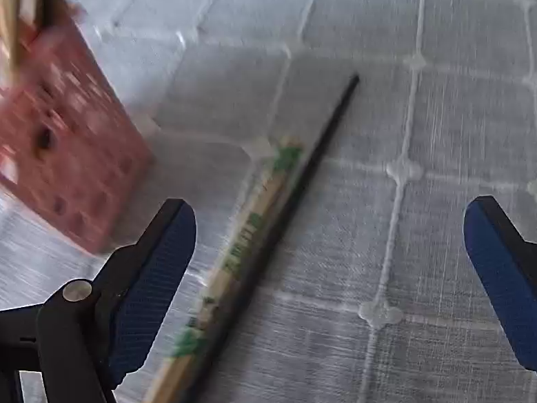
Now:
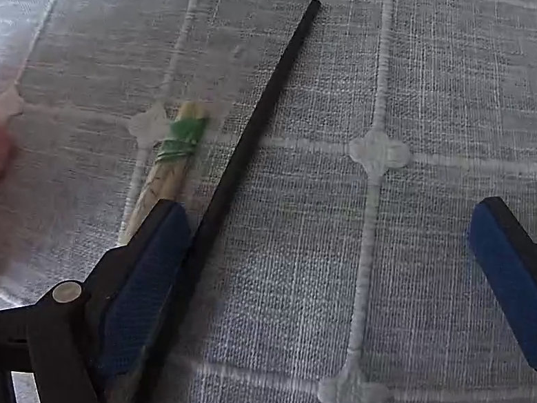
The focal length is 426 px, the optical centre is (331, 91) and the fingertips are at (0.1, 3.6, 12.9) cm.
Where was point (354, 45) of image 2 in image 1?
[392, 105]
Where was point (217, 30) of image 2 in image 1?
[303, 91]
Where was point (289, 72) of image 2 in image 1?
[342, 119]
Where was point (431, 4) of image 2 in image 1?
[444, 79]
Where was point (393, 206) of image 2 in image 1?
[411, 202]
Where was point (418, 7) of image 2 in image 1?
[435, 81]
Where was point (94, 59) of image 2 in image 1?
[214, 103]
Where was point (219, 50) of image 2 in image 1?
[305, 103]
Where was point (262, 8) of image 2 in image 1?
[332, 77]
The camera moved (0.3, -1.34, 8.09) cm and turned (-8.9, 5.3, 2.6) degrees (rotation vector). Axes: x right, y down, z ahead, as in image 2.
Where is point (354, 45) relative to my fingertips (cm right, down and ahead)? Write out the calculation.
Same point in image 1: (392, 105)
Lens distortion: small
With the camera's turn undone = (392, 105) rotated by (8.9, -5.3, -2.6) degrees = (352, 37)
Shift in y = 37 - 45 = -8 px, too small to triangulate
Depth by eye ≈ 14.4 cm
Right of the camera = (x - centre x) * depth / focal length = (354 - 331) * 14.4 / 426 = 0.8 cm
Down from the camera = (y - centre y) * depth / focal length = (45 - 91) * 14.4 / 426 = -1.6 cm
Offset = (right, down, depth) - fingertips = (0.8, -1.6, 14.4) - (0.1, 3.6, 12.9) = (0.7, -5.2, 1.5) cm
Is that point where the fingertips would close? no
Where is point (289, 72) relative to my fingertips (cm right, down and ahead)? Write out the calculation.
Same point in image 1: (342, 119)
Lens distortion: small
With the camera's turn undone = (342, 119) rotated by (8.9, -5.3, -2.6) degrees = (302, 53)
Shift in y = 53 - 72 = -19 px
Pixels from centre = 53 - 91 = -38 px
Depth = (focal length * move down - pixels from centre * move ahead) / shift = (426 * (-1.34) - (-38) * 8.09) / (-19) = (-570.84 - (-307.42)) / (-19) = -263.42 / (-19) = 13.9 cm
Right of the camera = (x - centre x) * depth / focal length = (289 - 331) * 13.9 / 426 = -1.4 cm
Down from the camera = (y - centre y) * depth / focal length = (72 - 91) * 13.9 / 426 = -0.6 cm
Offset = (right, down, depth) - fingertips = (-1.4, -0.6, 13.9) - (0.1, 3.6, 12.9) = (-1.5, -4.2, 1.0) cm
Is that point where the fingertips would close? no
